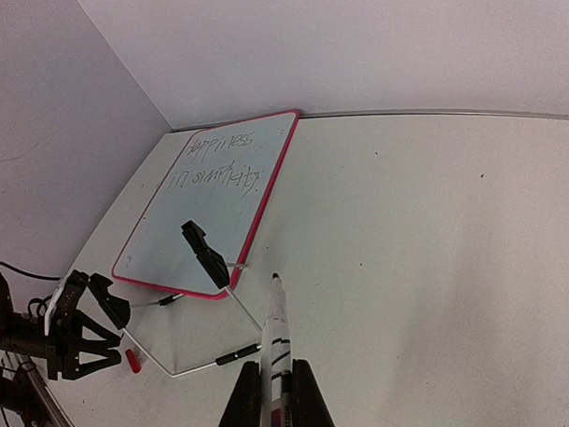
relative depth the point at (353,275) wrt the white marker pen near (278,330) - 27.0 cm
relative depth the point at (41,155) wrt the point at (123,407) - 22.8 cm
relative depth the point at (302,72) wrt the point at (366,181) - 12.2 cm
relative depth the point at (129,265) wrt the point at (409,325) - 25.1 cm
the point at (129,265) → the white marker pen near (278,330) length - 54.5 cm
straight-line distance the point at (409,325) to the point at (366,181) - 22.2 cm
the point at (302,72) distance from the point at (41,155) - 62.5 cm
